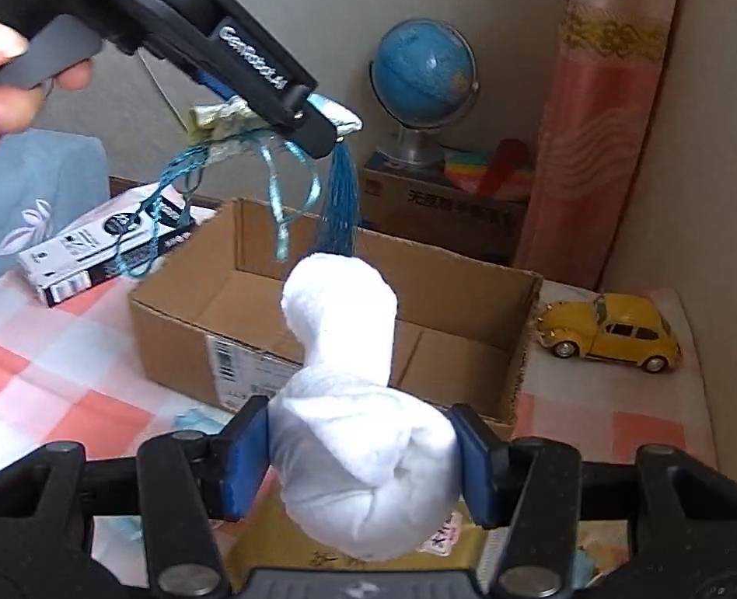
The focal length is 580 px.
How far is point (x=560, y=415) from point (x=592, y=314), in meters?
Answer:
0.090 m.
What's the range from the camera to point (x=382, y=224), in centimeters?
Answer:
113.7 cm.
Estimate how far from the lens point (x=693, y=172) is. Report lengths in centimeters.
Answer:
53.1 cm.
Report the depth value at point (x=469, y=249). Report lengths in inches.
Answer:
43.4 in.
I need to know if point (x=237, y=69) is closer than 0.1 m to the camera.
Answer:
No.
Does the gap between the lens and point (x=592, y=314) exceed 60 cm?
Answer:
No.
